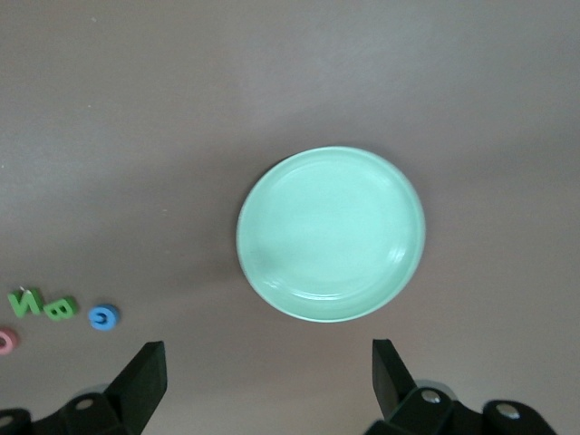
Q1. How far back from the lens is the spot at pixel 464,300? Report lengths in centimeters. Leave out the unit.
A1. 42.5

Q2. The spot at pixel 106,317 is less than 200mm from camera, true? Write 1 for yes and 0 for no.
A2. 0

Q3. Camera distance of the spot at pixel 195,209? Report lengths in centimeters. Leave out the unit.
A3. 38.8

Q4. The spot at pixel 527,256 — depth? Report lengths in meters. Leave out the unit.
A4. 0.411

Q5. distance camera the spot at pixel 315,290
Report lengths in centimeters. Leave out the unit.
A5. 40.8

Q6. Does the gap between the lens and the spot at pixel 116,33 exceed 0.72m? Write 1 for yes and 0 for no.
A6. 0

